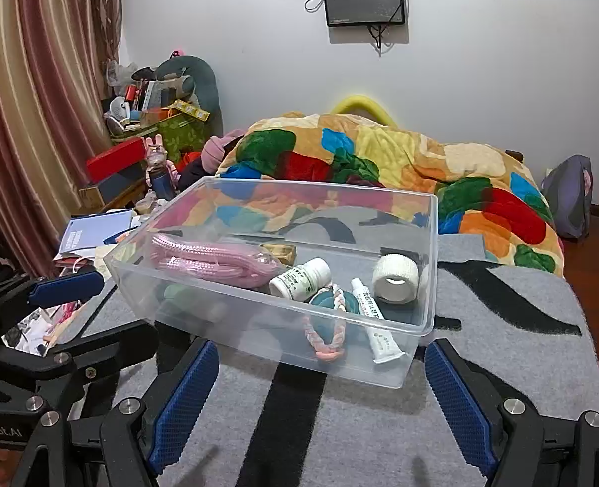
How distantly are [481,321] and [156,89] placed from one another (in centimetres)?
201.3

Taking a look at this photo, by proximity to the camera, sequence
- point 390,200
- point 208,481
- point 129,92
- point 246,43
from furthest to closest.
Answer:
point 129,92 > point 246,43 > point 390,200 > point 208,481

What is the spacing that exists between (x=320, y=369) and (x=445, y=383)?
0.128 m

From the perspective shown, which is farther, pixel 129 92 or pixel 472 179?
pixel 129 92

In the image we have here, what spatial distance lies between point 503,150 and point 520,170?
2.998 ft

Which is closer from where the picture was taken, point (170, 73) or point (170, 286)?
point (170, 286)

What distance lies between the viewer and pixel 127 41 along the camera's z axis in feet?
5.433

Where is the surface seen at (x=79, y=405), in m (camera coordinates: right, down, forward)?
(-0.196, 0.135, 0.189)

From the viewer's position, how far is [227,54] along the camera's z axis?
159.7cm

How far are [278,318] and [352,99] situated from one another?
164.2 cm

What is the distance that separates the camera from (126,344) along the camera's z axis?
0.114 meters

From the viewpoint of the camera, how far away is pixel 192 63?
1609 mm

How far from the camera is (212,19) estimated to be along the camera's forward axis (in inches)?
57.95

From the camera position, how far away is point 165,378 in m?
0.084

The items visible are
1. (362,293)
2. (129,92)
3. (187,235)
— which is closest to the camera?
(362,293)

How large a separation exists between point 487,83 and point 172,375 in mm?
1773

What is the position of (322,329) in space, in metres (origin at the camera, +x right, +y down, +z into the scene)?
(0.013, 0.050, 0.173)

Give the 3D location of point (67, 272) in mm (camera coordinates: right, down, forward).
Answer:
(-796, 81, 831)

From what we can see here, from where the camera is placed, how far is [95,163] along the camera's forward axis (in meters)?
1.040

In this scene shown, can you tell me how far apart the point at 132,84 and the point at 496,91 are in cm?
220.8

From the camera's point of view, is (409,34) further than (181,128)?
No

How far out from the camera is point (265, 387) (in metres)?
0.202

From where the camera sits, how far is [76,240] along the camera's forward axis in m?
0.780
